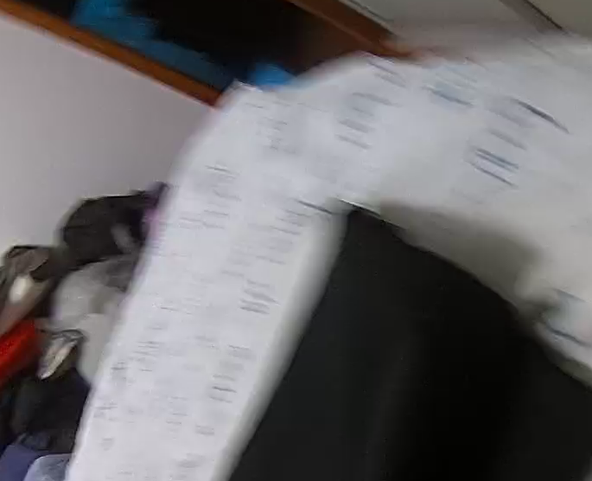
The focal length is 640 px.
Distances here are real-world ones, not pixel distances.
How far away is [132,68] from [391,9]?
143.8 centimetres

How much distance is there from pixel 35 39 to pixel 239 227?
7.596 feet

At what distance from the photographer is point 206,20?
3.08 m

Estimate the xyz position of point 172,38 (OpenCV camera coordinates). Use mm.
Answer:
(-567, -922, 2800)

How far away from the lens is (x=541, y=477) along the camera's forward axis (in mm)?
115

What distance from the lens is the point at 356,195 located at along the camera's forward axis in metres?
0.26

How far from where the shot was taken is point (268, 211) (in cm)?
36.3

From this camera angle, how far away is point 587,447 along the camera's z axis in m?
0.11

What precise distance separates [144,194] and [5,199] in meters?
0.60

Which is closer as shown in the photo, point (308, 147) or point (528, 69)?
point (528, 69)

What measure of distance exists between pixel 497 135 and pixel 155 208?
2.25 metres

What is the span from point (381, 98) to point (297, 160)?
8.1 cm

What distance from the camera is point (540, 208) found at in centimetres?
15.3

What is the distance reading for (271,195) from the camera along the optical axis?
37.0cm

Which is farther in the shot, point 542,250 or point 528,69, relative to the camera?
point 528,69

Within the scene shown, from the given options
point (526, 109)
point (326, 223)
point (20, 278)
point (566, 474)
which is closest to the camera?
point (566, 474)

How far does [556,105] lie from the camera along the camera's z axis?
16.7 centimetres

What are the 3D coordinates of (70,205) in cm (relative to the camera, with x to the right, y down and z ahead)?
(-91.5, -16.8, 252.5)

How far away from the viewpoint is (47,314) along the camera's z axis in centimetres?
227.5

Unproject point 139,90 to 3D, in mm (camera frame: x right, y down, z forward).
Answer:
(-625, -610, 2490)

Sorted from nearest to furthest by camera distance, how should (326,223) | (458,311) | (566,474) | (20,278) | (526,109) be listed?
(566,474), (458,311), (526,109), (326,223), (20,278)

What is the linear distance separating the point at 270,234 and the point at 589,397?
0.24 metres

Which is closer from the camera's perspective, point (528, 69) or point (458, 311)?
point (458, 311)
